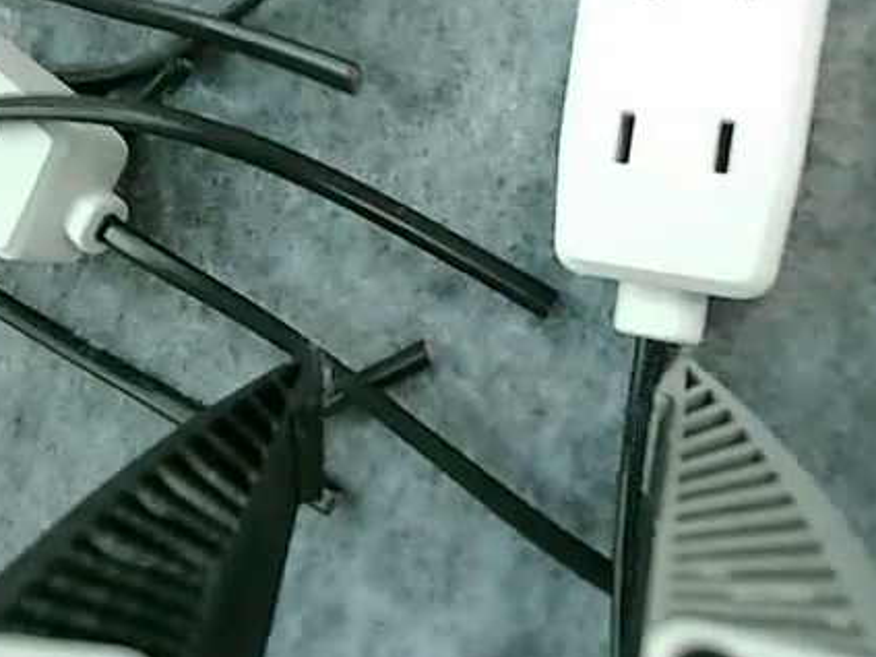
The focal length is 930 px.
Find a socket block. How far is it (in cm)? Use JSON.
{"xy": [697, 96], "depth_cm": 11.7}
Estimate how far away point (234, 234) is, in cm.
17.1
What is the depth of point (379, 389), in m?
0.154
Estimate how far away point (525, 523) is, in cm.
13.9
